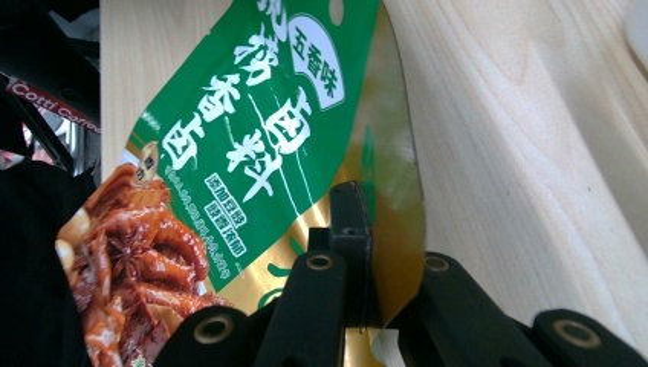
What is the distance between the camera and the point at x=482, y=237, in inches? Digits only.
5.3
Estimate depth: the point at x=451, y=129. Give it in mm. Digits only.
149
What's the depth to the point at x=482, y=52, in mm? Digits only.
154
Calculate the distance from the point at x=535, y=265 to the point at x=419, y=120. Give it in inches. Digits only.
3.0
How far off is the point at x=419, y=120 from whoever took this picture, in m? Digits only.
0.155
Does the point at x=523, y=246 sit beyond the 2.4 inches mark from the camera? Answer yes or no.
yes
